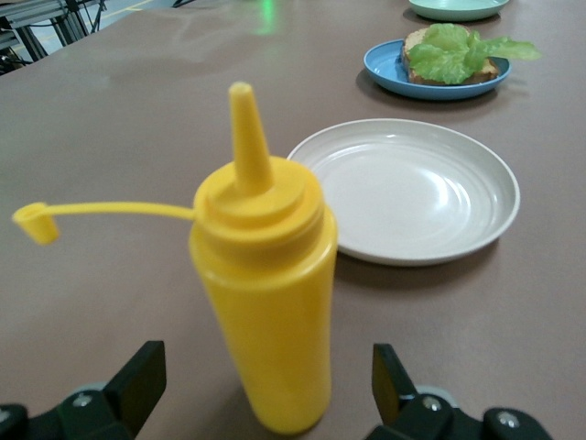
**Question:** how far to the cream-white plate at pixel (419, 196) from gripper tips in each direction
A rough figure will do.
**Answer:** right 5 inches, up 3 inches, forward 6 inches

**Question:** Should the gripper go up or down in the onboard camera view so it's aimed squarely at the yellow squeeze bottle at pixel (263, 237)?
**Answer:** up

